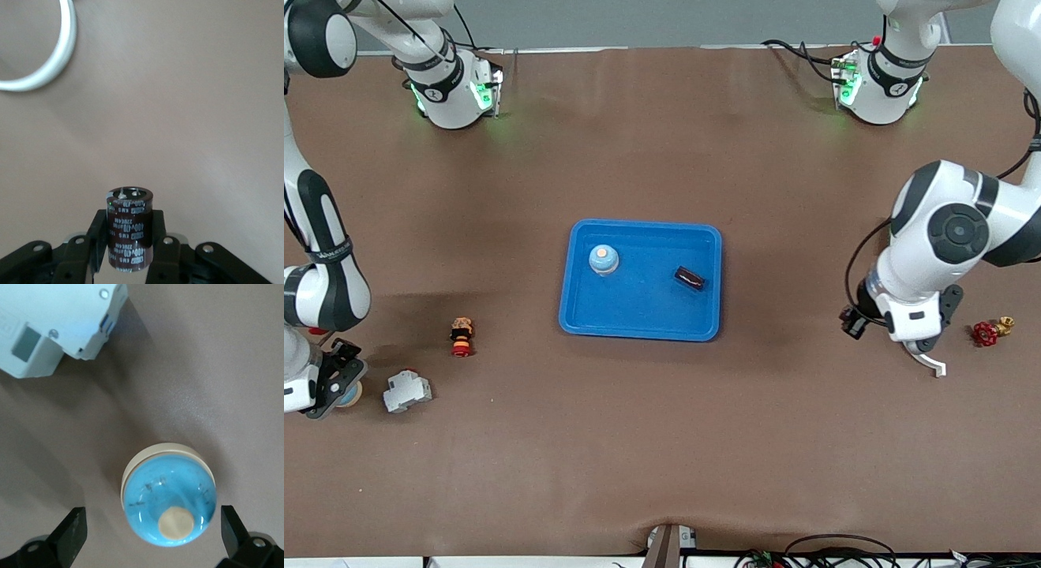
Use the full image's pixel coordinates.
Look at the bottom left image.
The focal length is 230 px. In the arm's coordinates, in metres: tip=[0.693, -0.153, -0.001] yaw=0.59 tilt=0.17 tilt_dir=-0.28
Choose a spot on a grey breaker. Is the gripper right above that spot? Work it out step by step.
Grey breaker: pixel (43, 325)
Spot straight below the gripper: (153, 510)
Gap right in the image ≈ -0.047 m
Gap up in the image ≈ 0.117 m
Image right, in the arm's axes = (cos(yaw), sin(yaw)) = (cos(0.59), sin(0.59)) = (0.831, 0.556)
Image up, in the arm's axes = (-sin(yaw), cos(yaw)) = (-0.556, 0.831)
Move = gap right × image right + gap up × image up = -0.047 × (0.831, 0.556) + 0.117 × (-0.556, 0.831) = (-0.104, 0.071) m
Target = tip + move = (0.693, -0.153) + (-0.104, 0.071) = (0.589, -0.082) m
Distance to move = √((-0.104)² + 0.071²) = 0.126 m
Lined up (within 0.02 m)? 0.126 ≥ 0.02, so no
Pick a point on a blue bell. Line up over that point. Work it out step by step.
Blue bell: pixel (168, 502)
Spot straight below the gripper: (153, 510)
Gap right in the image ≈ 0.007 m
Gap up in the image ≈ 0.028 m
Image right, in the arm's axes = (cos(yaw), sin(yaw)) = (cos(0.59), sin(0.59)) = (0.831, 0.556)
Image up, in the arm's axes = (-sin(yaw), cos(yaw)) = (-0.556, 0.831)
Move = gap right × image right + gap up × image up = 0.007 × (0.831, 0.556) + 0.028 × (-0.556, 0.831) = (-0.010, 0.027) m
Target = tip + move = (0.693, -0.153) + (-0.010, 0.027) = (0.683, -0.126) m
Distance to move = √((-0.010)² + 0.027²) = 0.029 m
Lined up before the move (within 0.02 m)? 0.029 ≥ 0.02, so no
